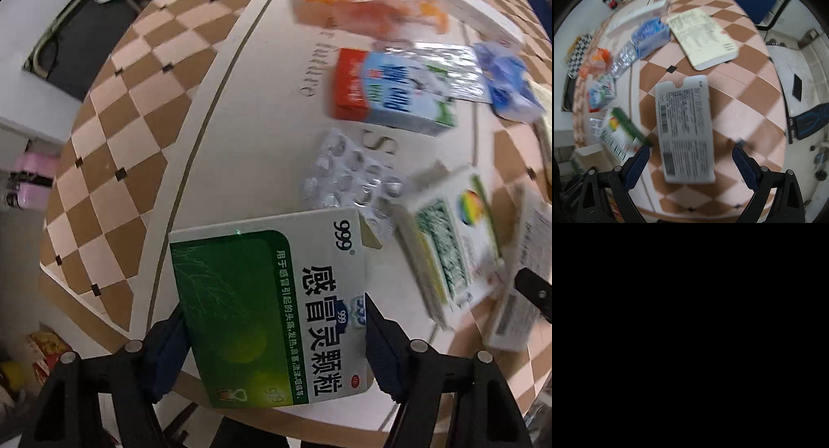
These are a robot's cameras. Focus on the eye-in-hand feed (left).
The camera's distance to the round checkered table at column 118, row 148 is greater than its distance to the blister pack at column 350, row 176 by 3.2 centimetres.
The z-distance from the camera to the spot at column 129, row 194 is 17.6 centimetres.
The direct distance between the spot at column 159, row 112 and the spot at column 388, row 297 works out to 22.3 centimetres.
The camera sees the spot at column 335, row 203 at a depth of 15.1 centimetres.
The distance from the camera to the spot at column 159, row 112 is 17.8 centimetres.
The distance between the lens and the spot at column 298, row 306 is 8.5 centimetres.
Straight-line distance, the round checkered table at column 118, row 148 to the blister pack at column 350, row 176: 19.3 centimetres.
